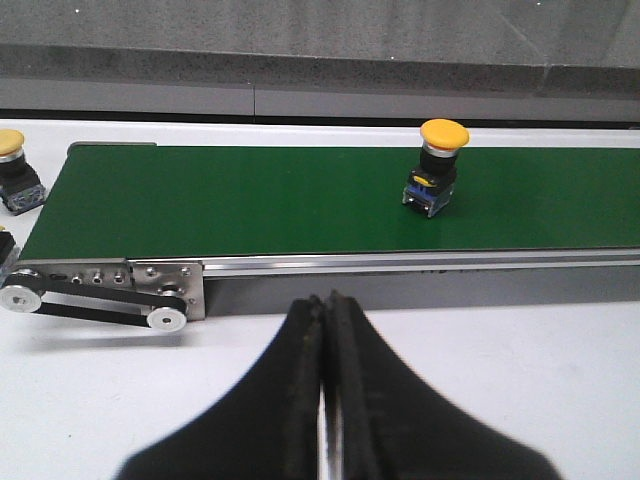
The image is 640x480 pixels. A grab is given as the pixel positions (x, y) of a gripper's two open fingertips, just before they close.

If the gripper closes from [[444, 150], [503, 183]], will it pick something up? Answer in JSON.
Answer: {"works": false, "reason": "finger_hits_object"}

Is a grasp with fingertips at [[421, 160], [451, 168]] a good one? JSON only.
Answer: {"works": false, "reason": "too_narrow"}

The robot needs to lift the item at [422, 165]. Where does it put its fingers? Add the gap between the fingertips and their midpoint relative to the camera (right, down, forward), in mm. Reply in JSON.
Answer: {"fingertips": [[400, 155], [472, 172]], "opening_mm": 60, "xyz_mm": [96, -44, 408]}

